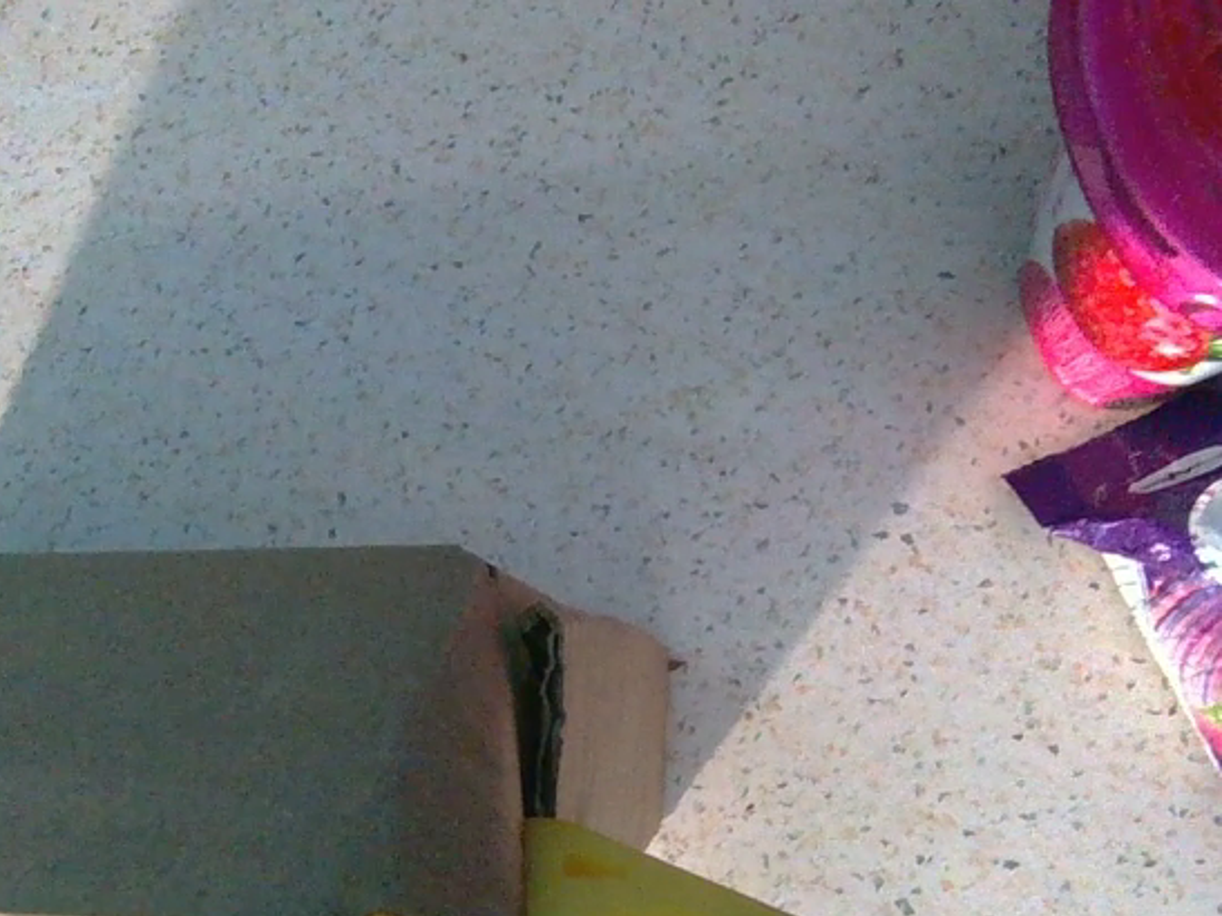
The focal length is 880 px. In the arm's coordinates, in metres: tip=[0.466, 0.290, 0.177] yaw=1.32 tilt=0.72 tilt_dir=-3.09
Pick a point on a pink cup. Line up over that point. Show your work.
Pink cup: pixel (1133, 222)
Spot straight below the gripper: (666, 793)
Gap right in the image ≈ 0.094 m
Gap up in the image ≈ 0.100 m
Image right, in the arm's axes = (cos(yaw), sin(yaw)) = (cos(1.32), sin(1.32)) = (0.248, 0.969)
Image up, in the arm's axes = (-sin(yaw), cos(yaw)) = (-0.969, 0.248)
Move = gap right × image right + gap up × image up = 0.094 × (0.248, 0.969) + 0.100 × (-0.969, 0.248) = (-0.074, 0.116) m
Goal = tip + move = (0.466, 0.290) + (-0.074, 0.116) = (0.392, 0.406) m
Length of the move = √((-0.074)² + 0.116²) = 0.138 m
Lined up already (within 0.02 m)? 0.138 ≥ 0.02, so no
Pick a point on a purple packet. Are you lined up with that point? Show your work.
Purple packet: pixel (1167, 559)
Spot straight below the gripper: (666, 793)
Gap right in the image ≈ 0.119 m
Gap up in the image ≈ 0.053 m
Image right, in the arm's axes = (cos(yaw), sin(yaw)) = (cos(1.32), sin(1.32)) = (0.248, 0.969)
Image up, in the arm's axes = (-sin(yaw), cos(yaw)) = (-0.969, 0.248)
Move = gap right × image right + gap up × image up = 0.119 × (0.248, 0.969) + 0.053 × (-0.969, 0.248) = (-0.022, 0.128) m
Goal = tip + move = (0.466, 0.290) + (-0.022, 0.128) = (0.444, 0.418) m
Length of the move = √((-0.022)² + 0.128²) = 0.130 m
Lined up (within 0.02 m)? 0.130 ≥ 0.02, so no
